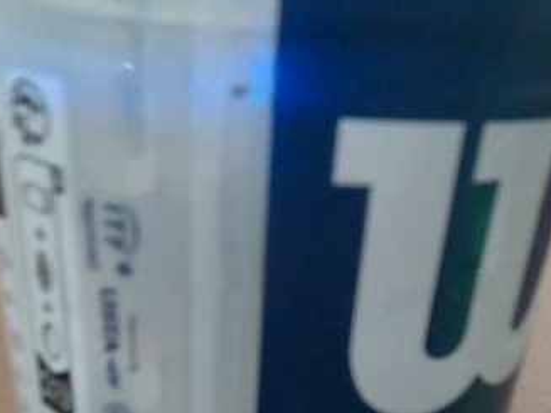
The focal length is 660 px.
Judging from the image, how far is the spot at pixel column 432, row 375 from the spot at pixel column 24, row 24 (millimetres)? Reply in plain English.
Straight-line distance, the spot at pixel column 432, row 375 to the spot at pixel column 24, row 24: 57 millimetres.
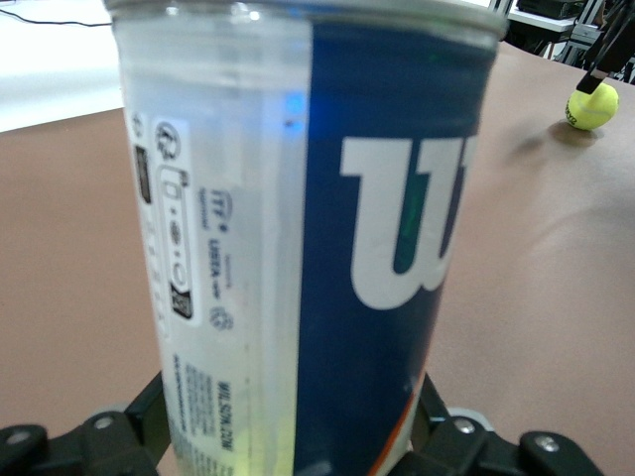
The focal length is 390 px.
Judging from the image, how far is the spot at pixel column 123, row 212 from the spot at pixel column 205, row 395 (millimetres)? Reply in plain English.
Straight-line distance, the spot at pixel column 123, row 212 to the spot at pixel column 205, row 395: 304 millimetres.
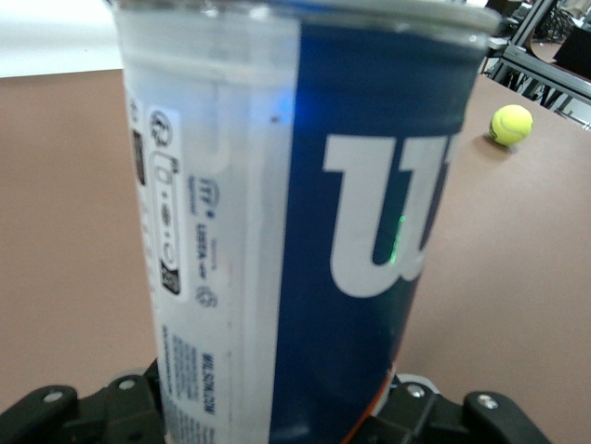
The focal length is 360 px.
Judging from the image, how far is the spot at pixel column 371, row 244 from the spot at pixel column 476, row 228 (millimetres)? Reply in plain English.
Straight-line distance, the spot at pixel column 371, row 244 to the spot at pixel column 476, row 228: 427 millimetres.
